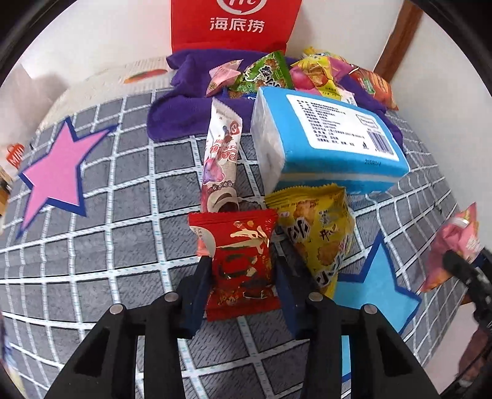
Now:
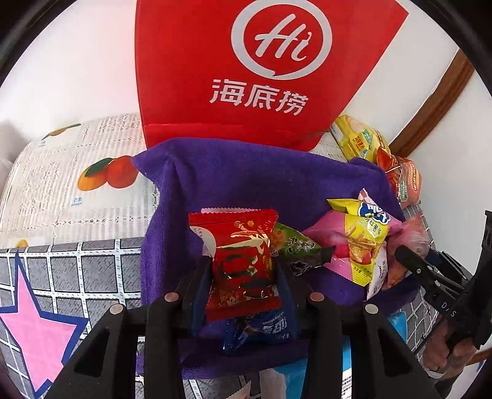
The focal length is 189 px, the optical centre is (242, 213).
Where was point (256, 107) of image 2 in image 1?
[236, 30]
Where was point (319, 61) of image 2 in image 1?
[263, 2]
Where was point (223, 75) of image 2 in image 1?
[215, 15]
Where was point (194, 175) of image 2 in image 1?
[203, 63]
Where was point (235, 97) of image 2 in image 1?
[223, 26]
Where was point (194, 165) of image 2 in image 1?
[203, 59]
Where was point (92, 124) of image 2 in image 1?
[129, 64]
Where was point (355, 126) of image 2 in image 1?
[318, 50]
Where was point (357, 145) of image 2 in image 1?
hidden
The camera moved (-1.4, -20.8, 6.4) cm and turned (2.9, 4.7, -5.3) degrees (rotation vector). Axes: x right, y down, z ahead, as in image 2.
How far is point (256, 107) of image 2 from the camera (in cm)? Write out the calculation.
Match in image 1: (236, 30)
Lens distortion: too large to triangulate
Depth by eye ≈ 16.5 cm
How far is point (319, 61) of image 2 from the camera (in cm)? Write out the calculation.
Match in image 1: (263, 2)
Lens distortion: too large to triangulate
Depth by eye ≈ 11.6 cm
